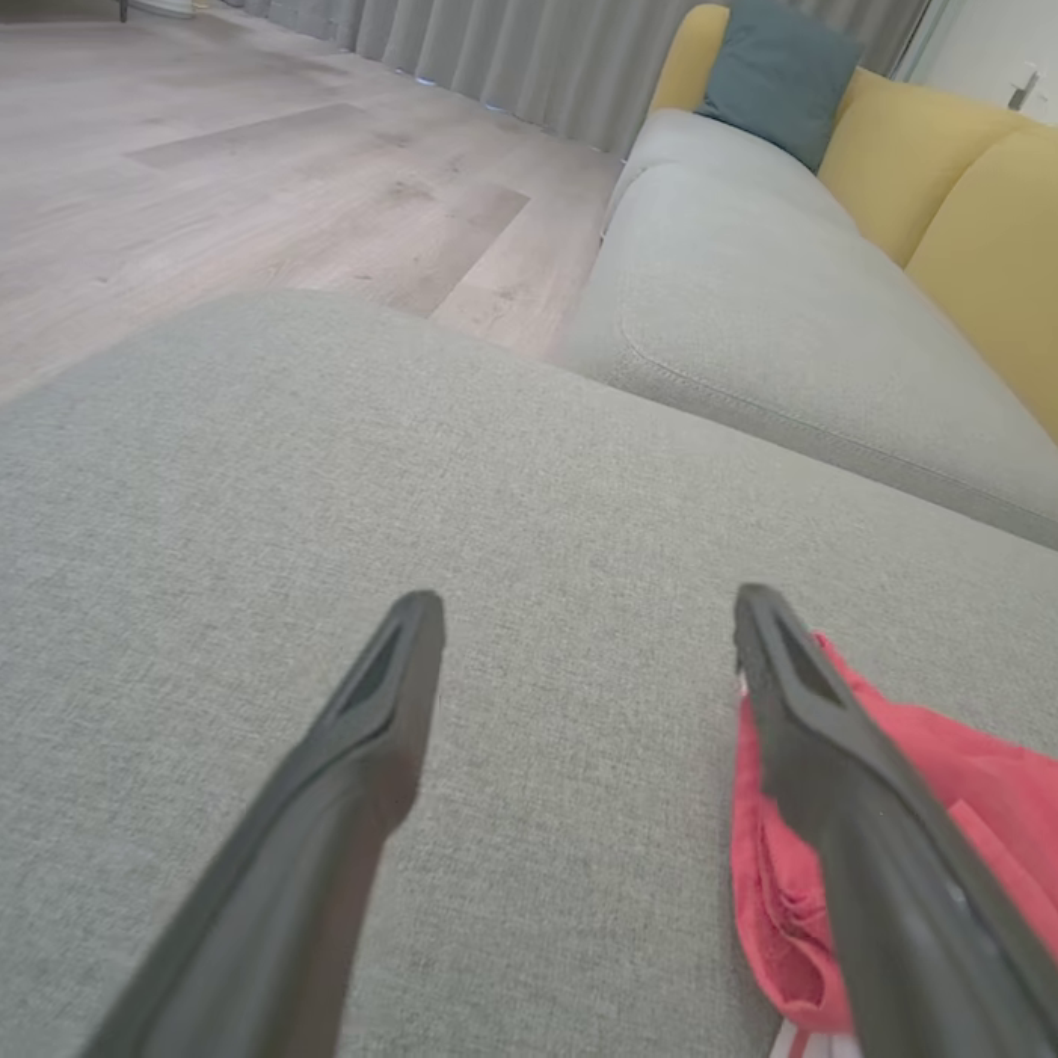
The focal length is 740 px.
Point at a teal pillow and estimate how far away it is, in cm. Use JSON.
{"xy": [788, 59], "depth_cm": 240.2}
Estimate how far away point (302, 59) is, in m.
2.87
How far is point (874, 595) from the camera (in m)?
0.36
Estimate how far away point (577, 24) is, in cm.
318.0
